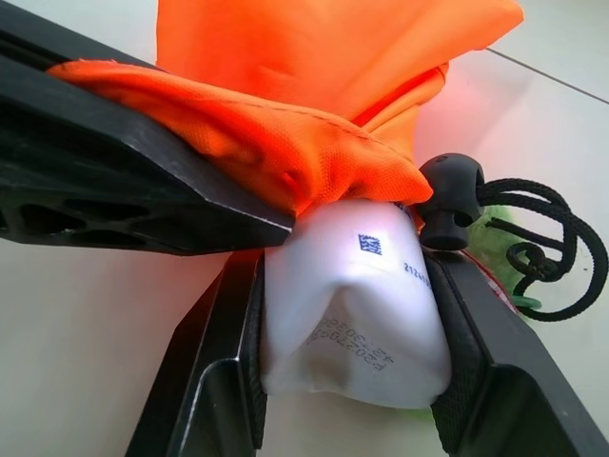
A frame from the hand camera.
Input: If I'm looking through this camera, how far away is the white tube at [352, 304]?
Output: 0.062 m
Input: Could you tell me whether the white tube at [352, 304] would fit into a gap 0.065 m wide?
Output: yes
